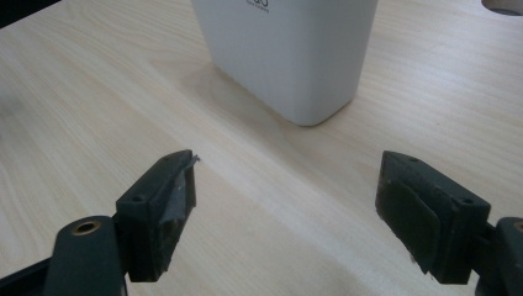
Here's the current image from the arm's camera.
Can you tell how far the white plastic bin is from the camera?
16.3 cm

